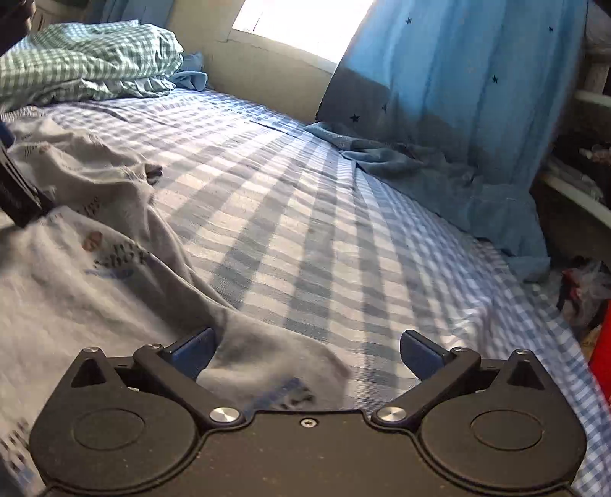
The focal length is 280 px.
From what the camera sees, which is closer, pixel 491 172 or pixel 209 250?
pixel 209 250

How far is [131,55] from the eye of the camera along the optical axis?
0.43 metres

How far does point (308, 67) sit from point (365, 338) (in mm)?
1069

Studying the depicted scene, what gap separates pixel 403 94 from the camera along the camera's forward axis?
925 mm

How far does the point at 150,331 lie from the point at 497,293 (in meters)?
0.54

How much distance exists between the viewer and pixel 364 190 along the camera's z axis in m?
0.56

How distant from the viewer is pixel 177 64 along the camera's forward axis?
0.60 m

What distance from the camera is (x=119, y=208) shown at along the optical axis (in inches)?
6.90

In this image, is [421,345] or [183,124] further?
[183,124]

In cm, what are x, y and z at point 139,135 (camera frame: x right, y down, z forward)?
(-25.7, -19.3, 34.3)

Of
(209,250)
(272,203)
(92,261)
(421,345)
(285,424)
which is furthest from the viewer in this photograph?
(272,203)

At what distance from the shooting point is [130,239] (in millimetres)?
155

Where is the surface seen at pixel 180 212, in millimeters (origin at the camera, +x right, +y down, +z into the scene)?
(-119, -46, 239)

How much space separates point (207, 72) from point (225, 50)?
119 millimetres

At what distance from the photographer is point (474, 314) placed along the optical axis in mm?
301

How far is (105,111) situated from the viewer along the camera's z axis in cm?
37.8

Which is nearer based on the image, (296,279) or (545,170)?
(296,279)

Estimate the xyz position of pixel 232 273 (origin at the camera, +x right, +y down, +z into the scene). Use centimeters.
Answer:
(-5.9, 0.8, 20.9)

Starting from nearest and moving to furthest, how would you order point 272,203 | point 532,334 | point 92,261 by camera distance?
point 92,261 < point 272,203 < point 532,334

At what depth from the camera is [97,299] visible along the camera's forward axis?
0.13 m

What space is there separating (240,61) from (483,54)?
992 mm

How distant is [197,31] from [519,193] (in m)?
1.42

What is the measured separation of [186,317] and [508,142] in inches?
51.13
